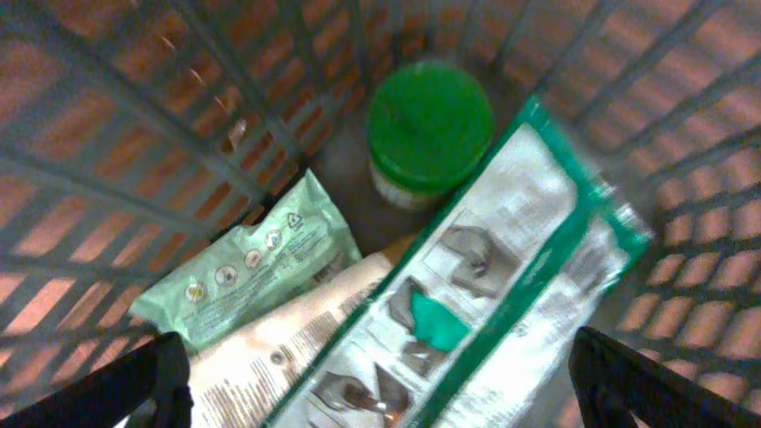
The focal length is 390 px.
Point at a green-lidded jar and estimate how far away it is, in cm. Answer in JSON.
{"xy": [432, 118], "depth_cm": 21.0}
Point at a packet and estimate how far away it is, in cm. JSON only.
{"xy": [268, 262], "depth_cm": 24.3}
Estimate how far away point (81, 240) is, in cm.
15.9
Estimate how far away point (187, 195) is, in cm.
19.4
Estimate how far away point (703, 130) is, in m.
0.215
